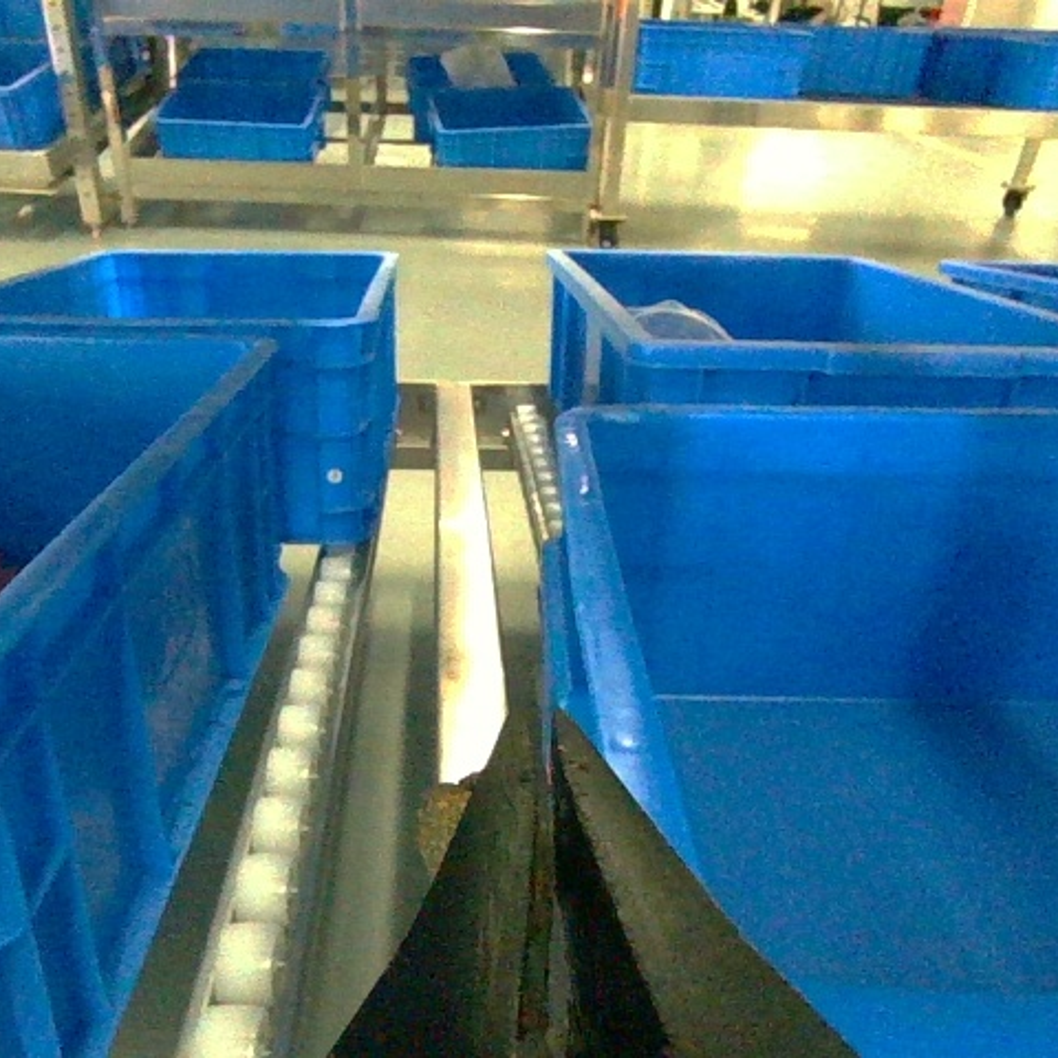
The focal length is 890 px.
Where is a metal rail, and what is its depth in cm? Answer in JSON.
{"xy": [463, 598], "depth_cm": 59.5}
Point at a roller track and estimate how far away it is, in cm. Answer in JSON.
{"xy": [285, 748], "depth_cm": 45.5}
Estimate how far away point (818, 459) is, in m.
0.423
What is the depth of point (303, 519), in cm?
65.0
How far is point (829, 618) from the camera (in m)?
0.461
